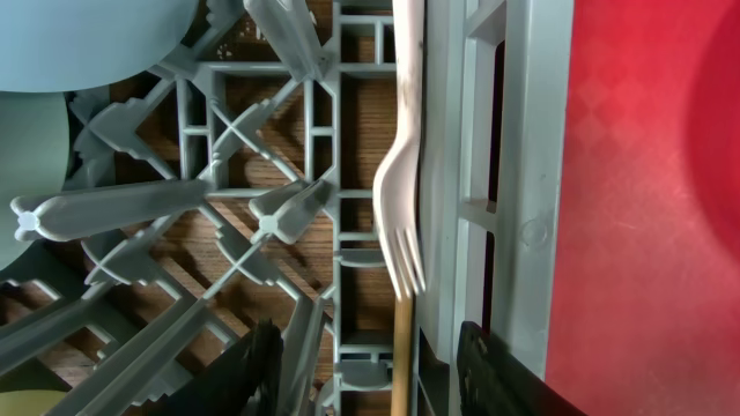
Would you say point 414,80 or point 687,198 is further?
point 687,198

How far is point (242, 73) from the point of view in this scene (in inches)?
6.32

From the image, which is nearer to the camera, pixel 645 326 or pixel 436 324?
pixel 436 324

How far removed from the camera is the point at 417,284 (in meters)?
0.151

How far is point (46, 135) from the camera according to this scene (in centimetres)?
11.5

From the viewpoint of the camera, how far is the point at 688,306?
0.191 meters

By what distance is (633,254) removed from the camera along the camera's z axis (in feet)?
0.609

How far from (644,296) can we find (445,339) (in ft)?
0.432

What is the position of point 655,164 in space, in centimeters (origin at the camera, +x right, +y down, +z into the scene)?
(13.8, -2.2, 18.0)

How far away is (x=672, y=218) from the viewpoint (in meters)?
0.184

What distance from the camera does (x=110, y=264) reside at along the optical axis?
0.147m

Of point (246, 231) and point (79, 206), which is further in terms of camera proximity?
point (246, 231)

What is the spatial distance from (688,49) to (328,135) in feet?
0.564

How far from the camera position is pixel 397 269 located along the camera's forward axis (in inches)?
5.67

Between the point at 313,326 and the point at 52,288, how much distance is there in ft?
0.394

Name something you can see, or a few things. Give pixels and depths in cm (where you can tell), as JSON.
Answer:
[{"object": "wooden chopstick", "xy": [401, 358], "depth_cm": 16.6}, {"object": "fork", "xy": [401, 197], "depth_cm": 13.6}, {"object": "pale-blue bowl", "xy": [94, 41]}]

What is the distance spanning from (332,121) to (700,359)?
22.5 cm

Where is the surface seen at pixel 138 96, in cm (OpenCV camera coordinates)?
(-9.8, -4.8, 15.7)
